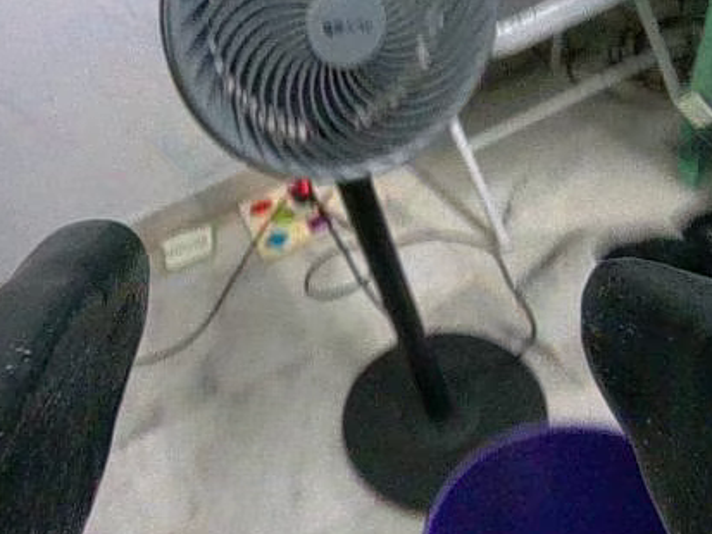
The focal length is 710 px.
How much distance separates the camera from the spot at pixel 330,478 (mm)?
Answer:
about 983 millimetres
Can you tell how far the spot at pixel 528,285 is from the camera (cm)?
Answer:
about 111.6 centimetres
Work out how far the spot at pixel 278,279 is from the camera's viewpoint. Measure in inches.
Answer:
about 50.0 inches
